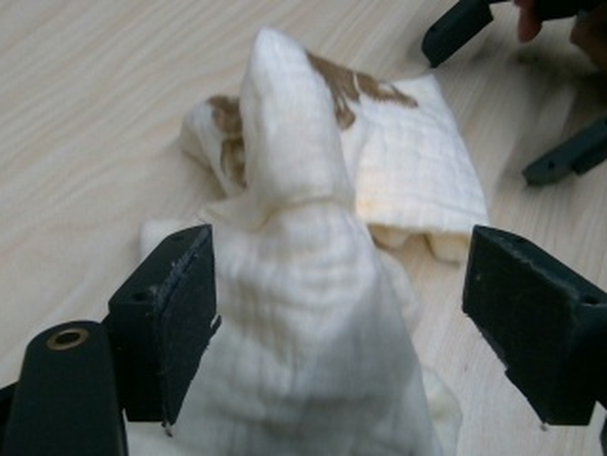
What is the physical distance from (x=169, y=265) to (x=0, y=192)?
0.124 metres

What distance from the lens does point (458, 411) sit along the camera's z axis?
0.469 feet

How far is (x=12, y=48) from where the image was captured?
0.198 m

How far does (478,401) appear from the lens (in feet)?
0.480

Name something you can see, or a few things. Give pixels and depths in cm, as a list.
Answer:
- cloth (321,314): 11.6 cm

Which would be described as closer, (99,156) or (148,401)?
(148,401)

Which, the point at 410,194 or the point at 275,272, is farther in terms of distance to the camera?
the point at 410,194

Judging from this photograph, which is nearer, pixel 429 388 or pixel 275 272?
pixel 275 272

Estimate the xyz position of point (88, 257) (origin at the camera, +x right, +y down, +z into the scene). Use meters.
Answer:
(-0.079, 0.011, 0.151)

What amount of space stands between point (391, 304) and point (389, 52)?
17.6 cm

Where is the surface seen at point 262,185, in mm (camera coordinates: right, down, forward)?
(-12, -13, 124)

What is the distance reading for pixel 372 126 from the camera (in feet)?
0.528

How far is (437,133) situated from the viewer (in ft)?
0.585

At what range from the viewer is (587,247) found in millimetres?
191

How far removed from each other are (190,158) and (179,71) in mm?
57

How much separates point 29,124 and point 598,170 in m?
0.281

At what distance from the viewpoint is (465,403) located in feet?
0.477

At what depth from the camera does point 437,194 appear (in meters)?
0.164
